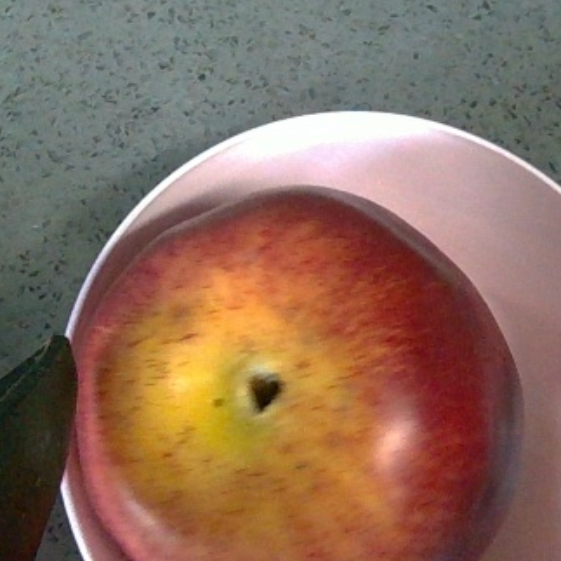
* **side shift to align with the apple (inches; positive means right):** -0.3
